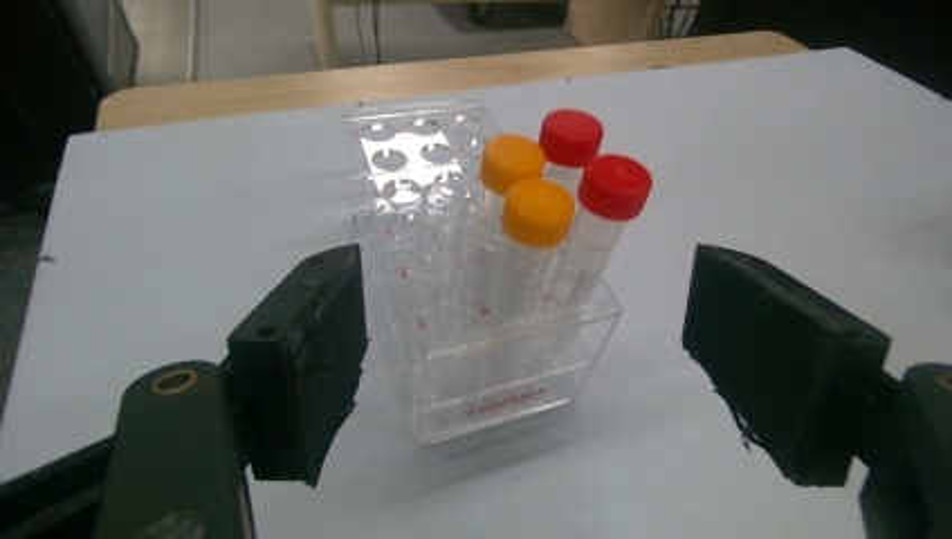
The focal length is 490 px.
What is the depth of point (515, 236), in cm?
15.4
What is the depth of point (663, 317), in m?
0.276
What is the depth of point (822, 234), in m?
0.342
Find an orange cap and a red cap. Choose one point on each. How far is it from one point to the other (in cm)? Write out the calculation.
Orange cap: pixel (539, 205), depth ~ 14.7 cm
Red cap: pixel (616, 180), depth ~ 14.6 cm
Gap in the image plane ~ 2.4 cm
Depth gap = 14.7 - 14.6 = 0.1 cm
Distance = sqrt(gap in the image plane**2 + depth gap**2) = sqrt(2.4**2 + 0.1**2) = 2.4 cm
